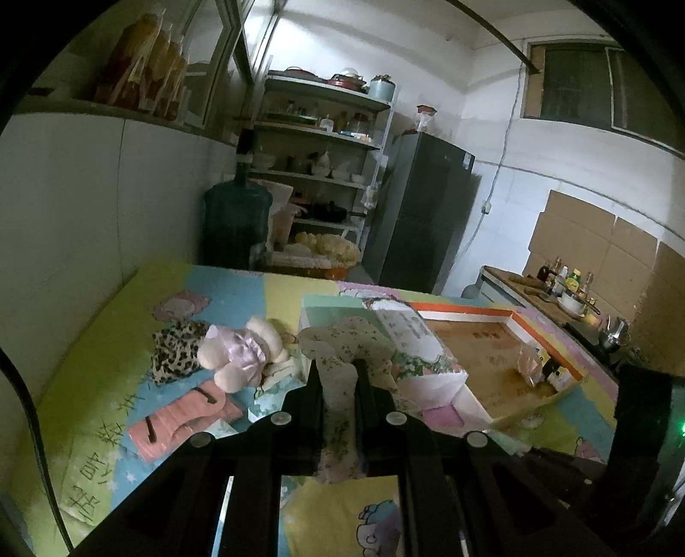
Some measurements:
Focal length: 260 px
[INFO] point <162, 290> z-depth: 33.0 cm
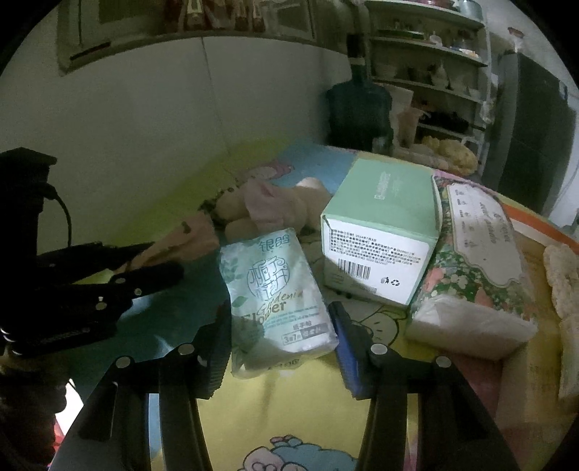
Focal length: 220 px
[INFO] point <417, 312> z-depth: 10.3 cm
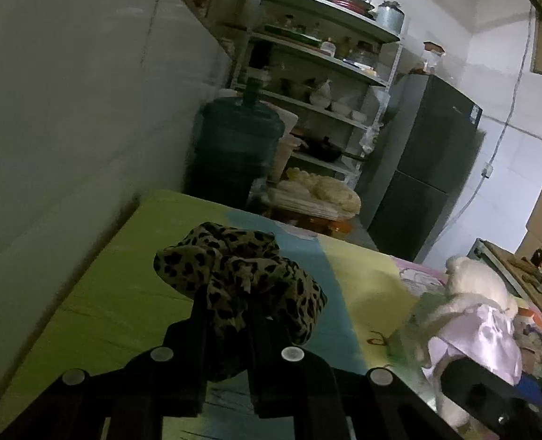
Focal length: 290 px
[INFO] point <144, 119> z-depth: 30.7 cm
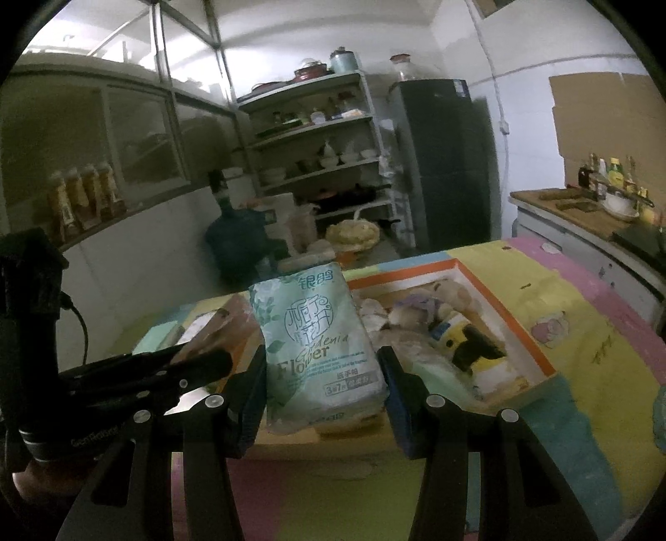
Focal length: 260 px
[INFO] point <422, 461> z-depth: 14.7 cm
